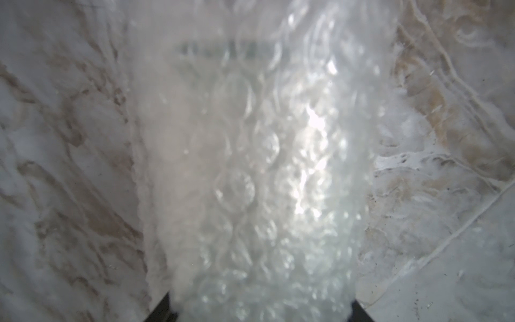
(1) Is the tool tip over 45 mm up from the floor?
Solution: No
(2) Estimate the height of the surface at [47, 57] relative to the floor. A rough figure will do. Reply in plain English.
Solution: The surface at [47, 57] is 0 mm above the floor.
